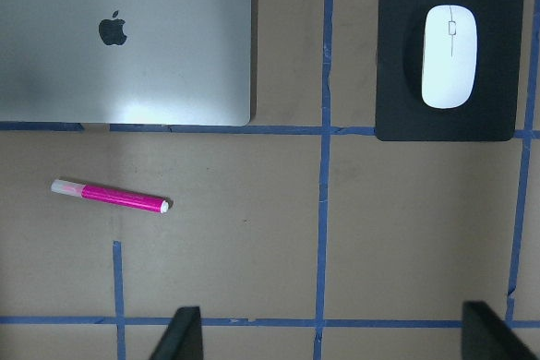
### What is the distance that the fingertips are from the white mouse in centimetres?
38.6

